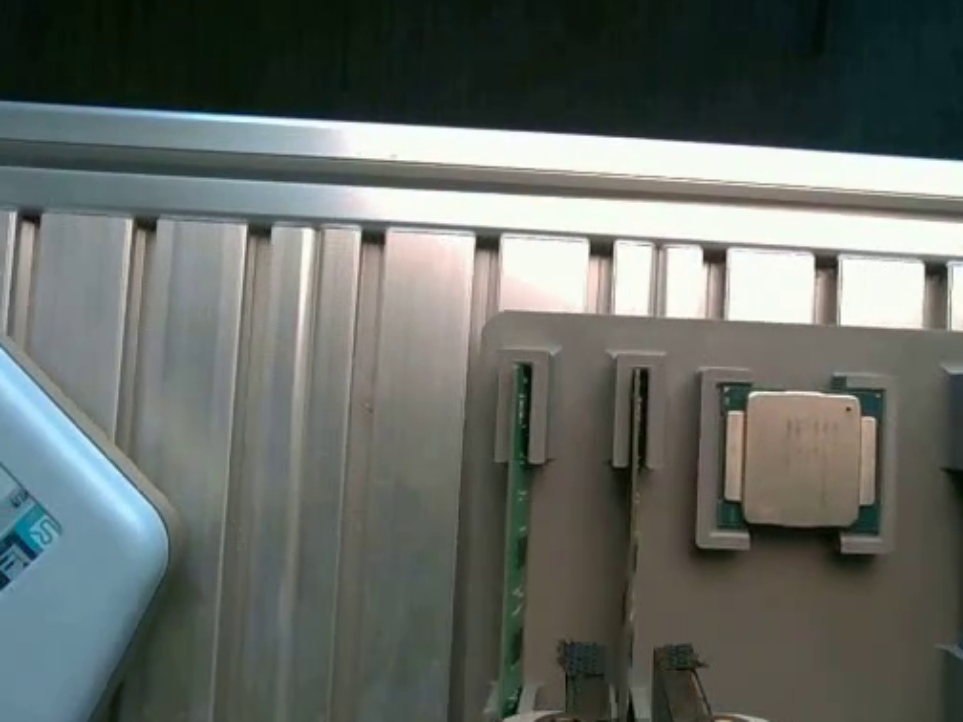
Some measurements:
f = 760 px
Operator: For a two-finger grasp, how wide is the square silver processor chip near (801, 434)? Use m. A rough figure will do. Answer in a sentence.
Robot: A gripper closing on the square silver processor chip near (801, 434) needs an opening of about 0.04 meters.
